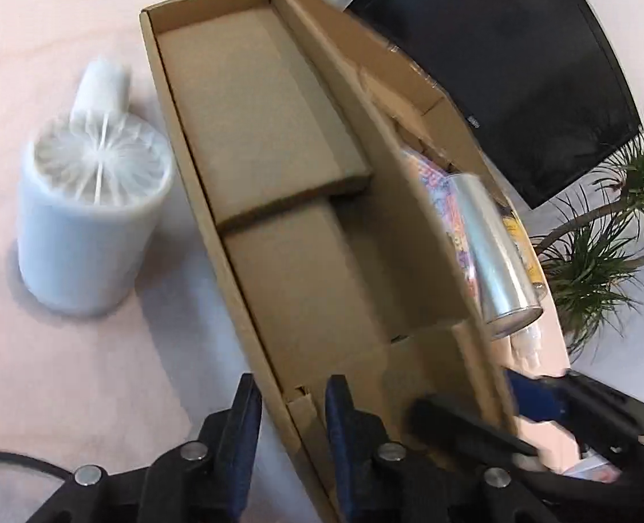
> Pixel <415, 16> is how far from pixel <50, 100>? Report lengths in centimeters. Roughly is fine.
Looks like 94 centimetres.
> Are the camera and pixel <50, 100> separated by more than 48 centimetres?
No.
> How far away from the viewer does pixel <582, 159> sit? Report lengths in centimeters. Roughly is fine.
Maybe 110 centimetres.
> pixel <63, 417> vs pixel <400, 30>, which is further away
Pixel <400, 30> is further away.
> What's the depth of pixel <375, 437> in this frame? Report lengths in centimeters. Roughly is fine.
Pixel <375, 437> sits about 9 centimetres away.
